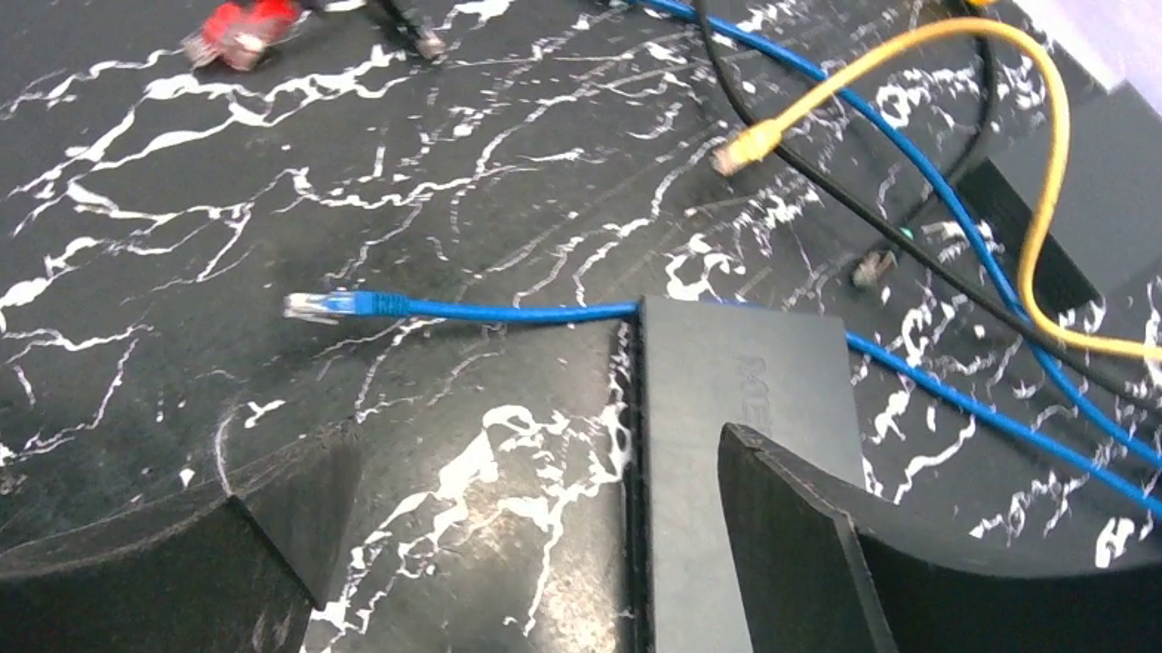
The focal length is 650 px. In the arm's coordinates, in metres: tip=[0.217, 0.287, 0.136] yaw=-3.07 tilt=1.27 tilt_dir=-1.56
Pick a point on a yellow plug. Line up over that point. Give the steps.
Yellow plug: at (744, 151)
Spot straight below the gripper: (489, 518)
Gap right in the image ≈ 0.115 m
Gap up in the image ≈ 0.173 m
Image right, in the arm's axes = (cos(yaw), sin(yaw)) = (cos(-3.07), sin(-3.07)) = (-0.997, -0.072)
Image up, in the arm's axes = (-sin(yaw), cos(yaw)) = (0.072, -0.997)
Move = gap right * image right + gap up * image up = 0.115 * (-0.997, -0.072) + 0.173 * (0.072, -0.997) = (-0.102, -0.181) m
Target = tip + move = (0.217, 0.287) + (-0.102, -0.181) = (0.115, 0.106) m
Distance to move = sqrt((-0.102)^2 + (-0.181)^2) = 0.208 m
Lined up already (within 0.02 m)? 0.208 >= 0.02, so no
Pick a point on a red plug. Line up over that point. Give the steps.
Red plug: at (242, 30)
Spot straight below the gripper: (489, 518)
Gap right in the image ≈ -0.124 m
Gap up in the image ≈ 0.214 m
Image right, in the arm's axes = (cos(yaw), sin(yaw)) = (cos(-3.07), sin(-3.07)) = (-0.997, -0.072)
Image up, in the arm's axes = (-sin(yaw), cos(yaw)) = (0.072, -0.997)
Move = gap right * image right + gap up * image up = -0.124 * (-0.997, -0.072) + 0.214 * (0.072, -0.997) = (0.139, -0.204) m
Target = tip + move = (0.217, 0.287) + (0.139, -0.204) = (0.356, 0.083) m
Distance to move = sqrt(0.139^2 + (-0.204)^2) = 0.247 m
Lined up already (within 0.02 m)? 0.247 >= 0.02, so no
